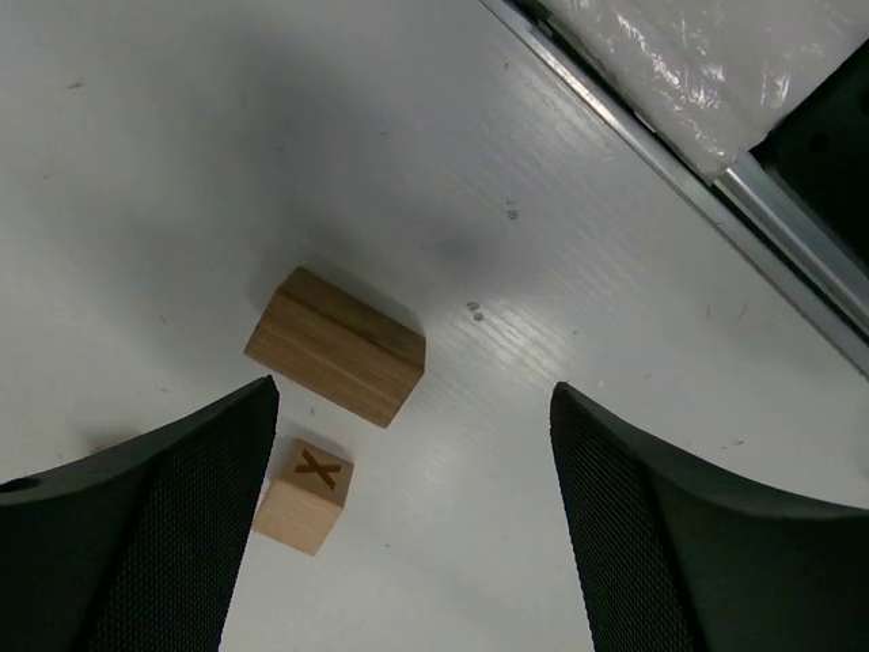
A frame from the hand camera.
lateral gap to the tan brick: Left 2.8 centimeters.
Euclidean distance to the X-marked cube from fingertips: 9.1 centimeters.
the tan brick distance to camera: 18.8 centimeters.
